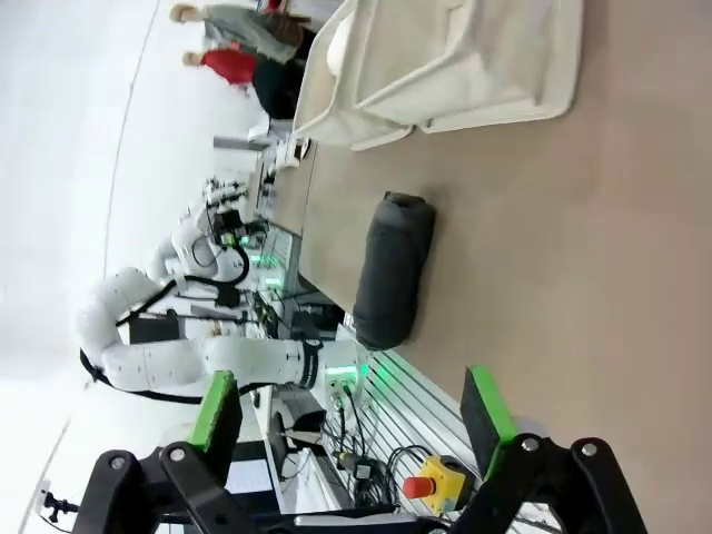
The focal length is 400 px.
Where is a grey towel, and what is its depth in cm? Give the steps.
Pixel: (392, 285)
Opposite edges: (375, 349), (409, 195)
Apparent size = √((409 - 375)² + (349 - 195)²) = 158 px
Real size ≈ 20.7 cm
Depth = focal length × real size / apparent size = 400 × 20.7 / 158 = 52.4 cm
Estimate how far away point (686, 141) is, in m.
0.207
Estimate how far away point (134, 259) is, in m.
4.221
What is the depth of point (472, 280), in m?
0.436
